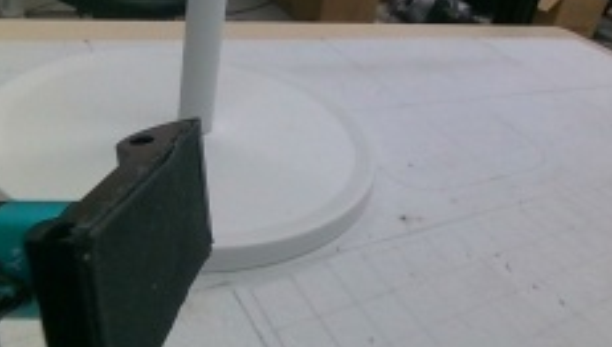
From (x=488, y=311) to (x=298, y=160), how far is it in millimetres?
128

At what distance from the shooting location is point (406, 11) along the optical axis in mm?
2556

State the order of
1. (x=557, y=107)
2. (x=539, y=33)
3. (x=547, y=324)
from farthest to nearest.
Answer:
(x=539, y=33), (x=557, y=107), (x=547, y=324)

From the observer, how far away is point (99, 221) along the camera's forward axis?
6.9 centimetres

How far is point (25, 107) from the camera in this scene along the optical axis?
321 millimetres

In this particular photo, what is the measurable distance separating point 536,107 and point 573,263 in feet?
0.72

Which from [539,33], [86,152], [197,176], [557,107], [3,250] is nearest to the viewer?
[3,250]

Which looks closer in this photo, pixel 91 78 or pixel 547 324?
pixel 547 324

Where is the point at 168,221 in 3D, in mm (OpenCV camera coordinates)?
(-20, 7, 87)

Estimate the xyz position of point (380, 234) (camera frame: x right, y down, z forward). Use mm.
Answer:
(39, 31, 297)

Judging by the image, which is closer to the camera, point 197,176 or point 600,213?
point 197,176

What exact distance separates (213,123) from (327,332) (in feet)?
0.50

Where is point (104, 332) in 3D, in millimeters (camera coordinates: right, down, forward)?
(-22, 18, 69)

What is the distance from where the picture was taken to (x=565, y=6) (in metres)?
2.46

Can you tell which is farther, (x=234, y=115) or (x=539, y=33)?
(x=539, y=33)

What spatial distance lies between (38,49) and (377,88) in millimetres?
243

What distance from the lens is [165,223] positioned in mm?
85

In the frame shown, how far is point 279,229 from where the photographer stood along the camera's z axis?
270 mm

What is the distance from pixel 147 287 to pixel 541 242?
0.28 meters

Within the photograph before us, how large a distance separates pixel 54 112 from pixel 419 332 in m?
0.22

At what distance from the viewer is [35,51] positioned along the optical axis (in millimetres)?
403

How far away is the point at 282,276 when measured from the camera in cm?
26.1

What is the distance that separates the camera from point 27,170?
0.28m
